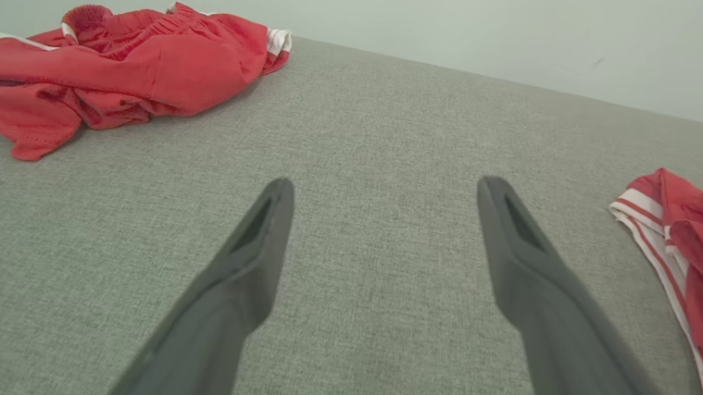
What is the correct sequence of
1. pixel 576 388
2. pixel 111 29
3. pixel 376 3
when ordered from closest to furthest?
1. pixel 576 388
2. pixel 111 29
3. pixel 376 3

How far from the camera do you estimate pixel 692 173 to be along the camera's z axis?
0.339 m

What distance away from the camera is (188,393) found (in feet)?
0.212

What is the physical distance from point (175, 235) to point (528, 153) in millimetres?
245

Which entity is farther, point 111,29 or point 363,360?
point 111,29

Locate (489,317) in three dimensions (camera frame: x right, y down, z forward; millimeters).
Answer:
(67, 58, 214)

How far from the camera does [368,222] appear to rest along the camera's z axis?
0.820 ft

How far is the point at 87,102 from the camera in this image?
0.275 m

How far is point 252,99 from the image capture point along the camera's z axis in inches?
13.35

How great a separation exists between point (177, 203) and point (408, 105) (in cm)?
19.8

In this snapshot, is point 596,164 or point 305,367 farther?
point 596,164

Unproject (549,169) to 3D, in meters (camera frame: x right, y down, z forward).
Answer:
(0.141, -0.020, 0.310)

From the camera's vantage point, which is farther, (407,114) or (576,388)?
(407,114)

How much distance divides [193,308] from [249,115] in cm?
26.2

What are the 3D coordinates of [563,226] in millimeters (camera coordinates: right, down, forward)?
(129, 17, 265)

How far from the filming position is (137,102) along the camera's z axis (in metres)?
0.276

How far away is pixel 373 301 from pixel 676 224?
175mm

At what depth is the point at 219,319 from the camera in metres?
0.075

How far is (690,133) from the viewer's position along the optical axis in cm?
40.8

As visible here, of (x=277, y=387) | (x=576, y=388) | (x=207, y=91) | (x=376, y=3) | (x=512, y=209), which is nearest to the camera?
(x=576, y=388)

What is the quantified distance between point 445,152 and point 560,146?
0.104m

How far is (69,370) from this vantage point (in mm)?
185

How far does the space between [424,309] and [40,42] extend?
37.0 centimetres
